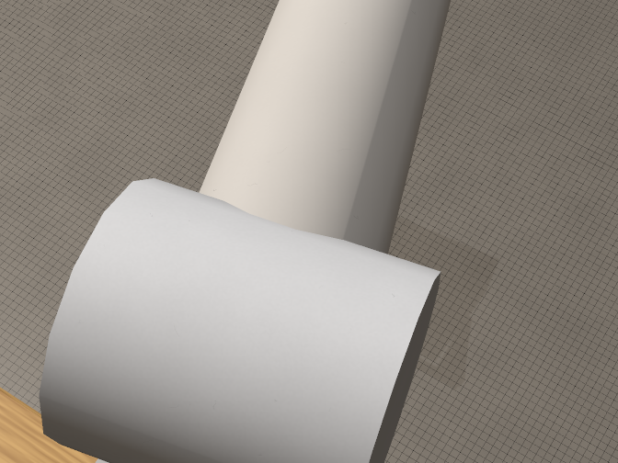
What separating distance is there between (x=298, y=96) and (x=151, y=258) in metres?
0.073

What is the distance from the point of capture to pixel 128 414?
10.17 inches

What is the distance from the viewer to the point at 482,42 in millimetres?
1659

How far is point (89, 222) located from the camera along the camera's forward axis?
1.492 m

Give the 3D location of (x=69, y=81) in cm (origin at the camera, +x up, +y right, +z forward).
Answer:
(20.2, -32.1, 160.9)

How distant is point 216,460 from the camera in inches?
10.08

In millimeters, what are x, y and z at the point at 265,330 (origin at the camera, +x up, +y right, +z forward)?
(-21, -9, 252)

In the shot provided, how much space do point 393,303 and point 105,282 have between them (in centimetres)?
6.2

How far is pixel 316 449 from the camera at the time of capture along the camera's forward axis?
249 millimetres

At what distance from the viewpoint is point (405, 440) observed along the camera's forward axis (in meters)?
1.348

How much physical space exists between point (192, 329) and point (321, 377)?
0.029 m

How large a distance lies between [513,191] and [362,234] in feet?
4.142

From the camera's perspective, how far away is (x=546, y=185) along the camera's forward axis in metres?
1.536

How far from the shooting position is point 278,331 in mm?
251

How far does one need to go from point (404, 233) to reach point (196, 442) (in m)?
1.246

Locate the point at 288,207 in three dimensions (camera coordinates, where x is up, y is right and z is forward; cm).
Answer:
(0.6, -0.5, 28.4)

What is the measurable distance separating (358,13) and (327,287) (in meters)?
0.110

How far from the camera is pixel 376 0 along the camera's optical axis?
0.344m
